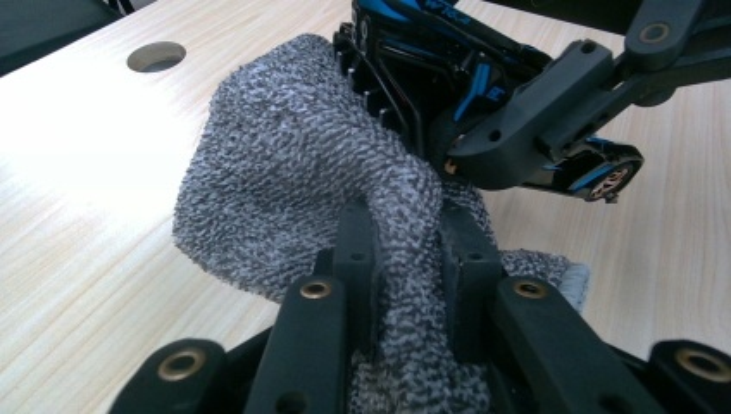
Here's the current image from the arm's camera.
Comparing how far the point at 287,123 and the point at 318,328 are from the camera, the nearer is the point at 318,328.
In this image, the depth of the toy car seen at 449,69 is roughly 112 millimeters.
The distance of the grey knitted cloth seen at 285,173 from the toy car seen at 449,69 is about 58 millimeters.
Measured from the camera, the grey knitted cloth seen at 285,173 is 100 millimeters away.
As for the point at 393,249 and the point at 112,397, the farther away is the point at 112,397.
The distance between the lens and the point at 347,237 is 82 millimeters.
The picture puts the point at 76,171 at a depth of 247 millimeters.
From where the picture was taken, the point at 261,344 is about 70 millimeters away.
